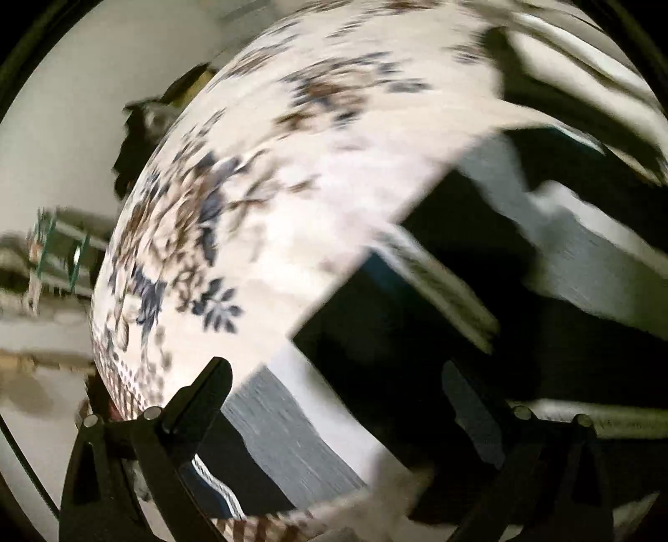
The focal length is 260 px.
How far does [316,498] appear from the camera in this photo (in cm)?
18.1

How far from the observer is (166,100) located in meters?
0.944

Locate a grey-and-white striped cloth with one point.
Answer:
(284,425)

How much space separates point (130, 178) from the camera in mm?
970

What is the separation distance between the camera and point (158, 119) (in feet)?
2.911

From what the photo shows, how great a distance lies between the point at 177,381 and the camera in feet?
0.945

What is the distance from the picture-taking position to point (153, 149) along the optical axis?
952mm

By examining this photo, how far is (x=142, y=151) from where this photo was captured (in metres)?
0.920

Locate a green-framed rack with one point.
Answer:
(54,259)
